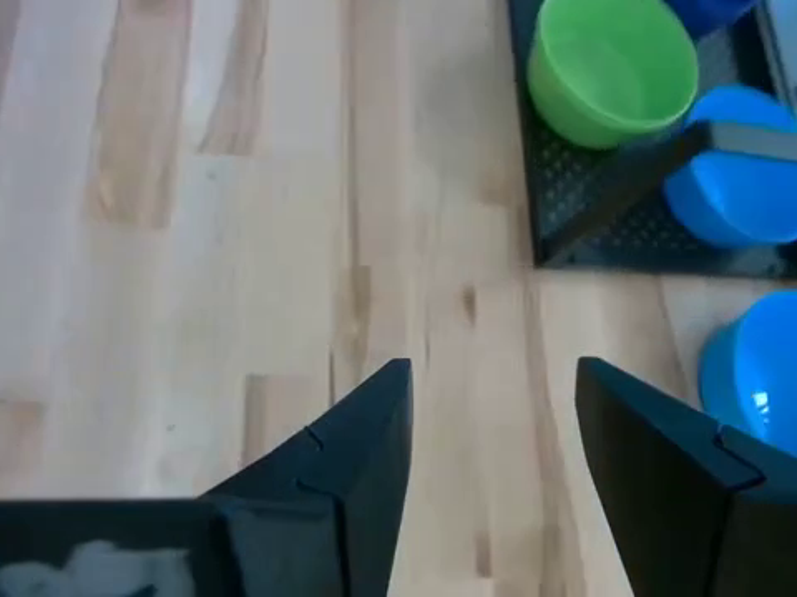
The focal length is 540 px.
how far do I still have to push forward to be even with the lime green mini bowl at 615,58
I need it in centimeters. Digits only.
34.9
Align with the bright blue bowl at 792,388: left or right?
right
Left or right: which way must the jaws travel to line up with the blue mini bowl at 744,199?
right
What's the depth of the bright blue bowl at 792,388 in this frame, in centimeters? Digits only.
38.2
Operator question: is the lime green mini bowl at 615,58 on the right of the gripper? Reply YES or NO.
YES
